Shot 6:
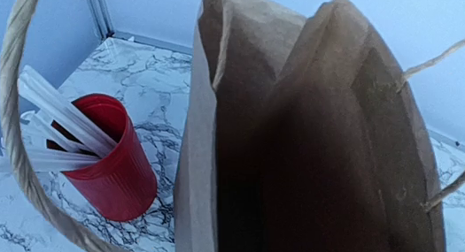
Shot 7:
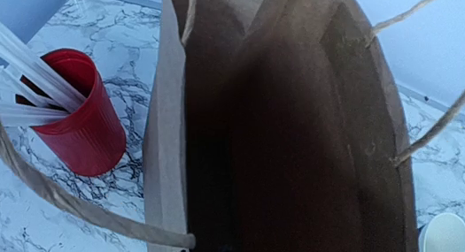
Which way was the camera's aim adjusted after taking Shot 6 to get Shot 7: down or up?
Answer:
down
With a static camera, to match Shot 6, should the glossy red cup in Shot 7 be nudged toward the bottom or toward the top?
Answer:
toward the bottom
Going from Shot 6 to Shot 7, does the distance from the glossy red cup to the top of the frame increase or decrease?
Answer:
decrease
